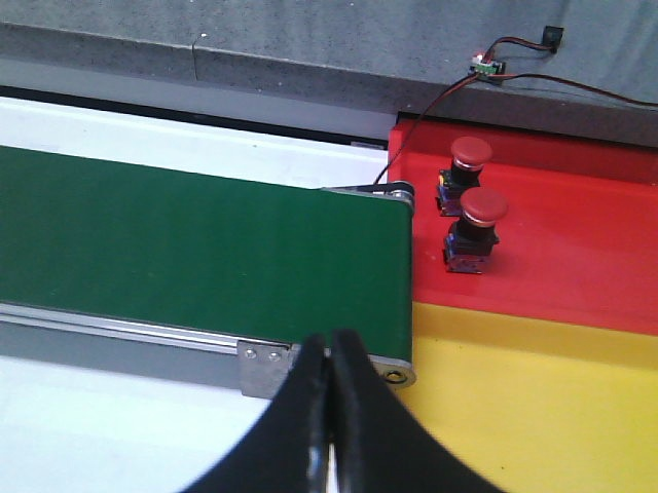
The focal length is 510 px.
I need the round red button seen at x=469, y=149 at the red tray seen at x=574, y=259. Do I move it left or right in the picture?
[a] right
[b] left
a
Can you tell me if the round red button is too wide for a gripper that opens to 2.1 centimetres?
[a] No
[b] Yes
b
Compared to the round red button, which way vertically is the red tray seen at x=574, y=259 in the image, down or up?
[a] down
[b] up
a
